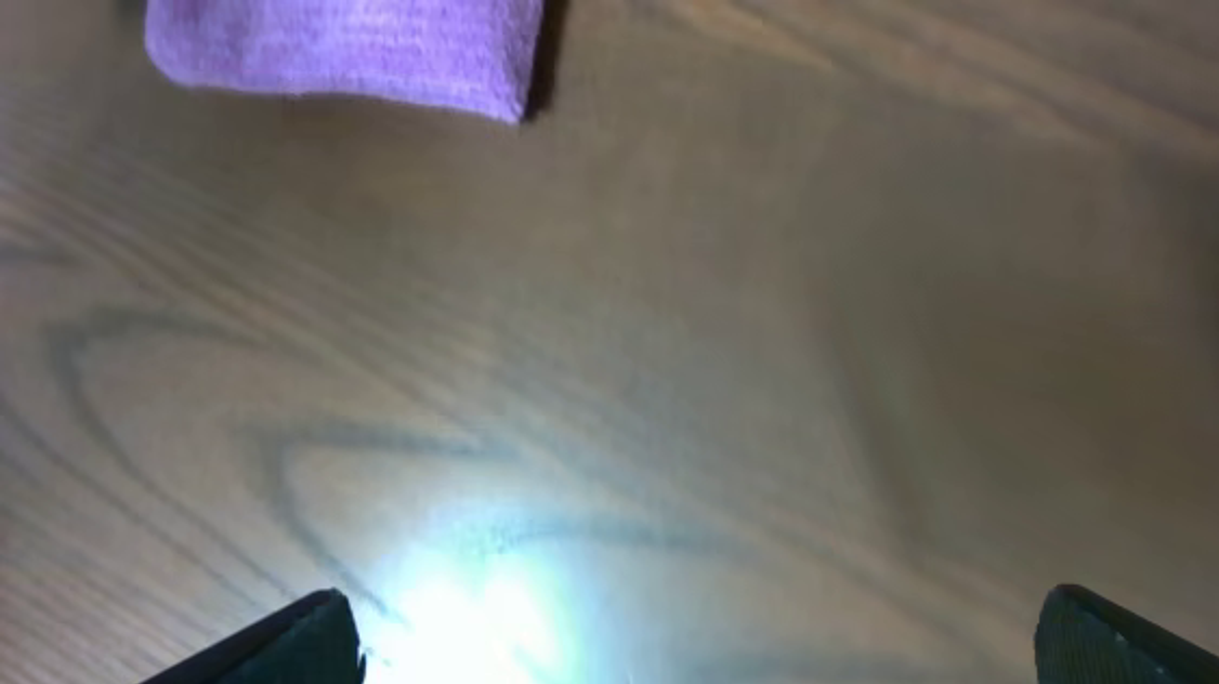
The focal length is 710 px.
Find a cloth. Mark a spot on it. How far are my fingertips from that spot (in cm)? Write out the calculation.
Where the fingertips would meet: at (685, 644), depth ≈ 9.5 cm
Cloth: at (436, 53), depth ≈ 25.7 cm
Ahead = object depth − fingertip depth = 25.7 − 9.5 = 16.2 cm
Right of the fingertips ≈ -9.2 cm
Down from the fingertips ≈ -15.8 cm
Straight-line distance = √(ahead² + right² + down²) = √(16.2² + (-9.2)² + (-15.8)²) = 24.4 cm
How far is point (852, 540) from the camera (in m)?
0.241
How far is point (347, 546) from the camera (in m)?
0.267
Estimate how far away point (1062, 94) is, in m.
0.250
